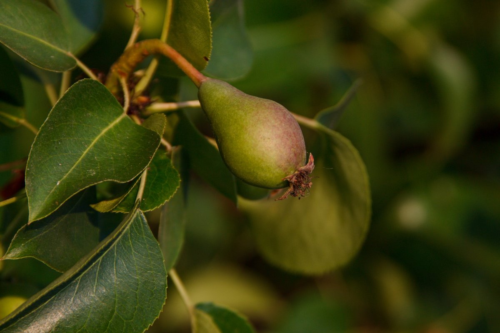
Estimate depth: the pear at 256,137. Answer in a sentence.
In this image, the depth of the pear at 256,137 is roughly 22.2 cm.
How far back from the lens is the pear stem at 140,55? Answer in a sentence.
From the lens, the pear stem at 140,55 is about 26.0 cm away.
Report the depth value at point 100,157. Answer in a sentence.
From the look of it, point 100,157 is 23.3 cm from the camera.
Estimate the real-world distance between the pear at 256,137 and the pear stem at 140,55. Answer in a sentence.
The actual distance between the pear at 256,137 and the pear stem at 140,55 is close to 6.2 cm.
